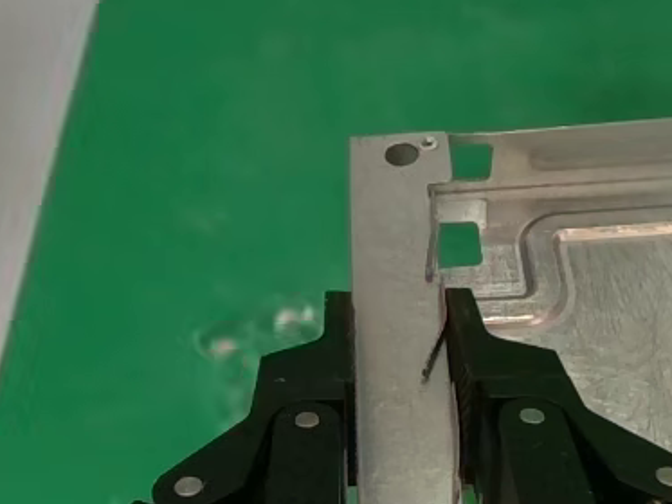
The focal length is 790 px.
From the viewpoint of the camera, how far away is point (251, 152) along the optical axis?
272 millimetres

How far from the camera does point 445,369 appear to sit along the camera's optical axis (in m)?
0.150

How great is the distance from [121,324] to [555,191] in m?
0.141

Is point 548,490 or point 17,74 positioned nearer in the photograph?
point 548,490

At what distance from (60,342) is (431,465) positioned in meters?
0.160

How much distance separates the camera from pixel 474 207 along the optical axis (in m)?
0.203

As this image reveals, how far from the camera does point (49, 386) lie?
0.822 ft

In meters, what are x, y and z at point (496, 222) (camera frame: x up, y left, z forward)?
(0.008, -0.042, 0.206)

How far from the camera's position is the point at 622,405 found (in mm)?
175

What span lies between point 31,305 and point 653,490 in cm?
22.2

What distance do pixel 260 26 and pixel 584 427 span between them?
0.224 m

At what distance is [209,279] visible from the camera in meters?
0.252

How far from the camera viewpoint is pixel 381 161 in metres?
0.186

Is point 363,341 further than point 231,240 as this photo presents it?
No

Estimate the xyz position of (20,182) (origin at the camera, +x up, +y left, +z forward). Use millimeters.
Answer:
(40, 185, 466)

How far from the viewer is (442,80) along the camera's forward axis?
262 mm

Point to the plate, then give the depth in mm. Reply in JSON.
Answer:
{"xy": [645, 348], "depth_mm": 182}

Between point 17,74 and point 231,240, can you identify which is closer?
point 231,240
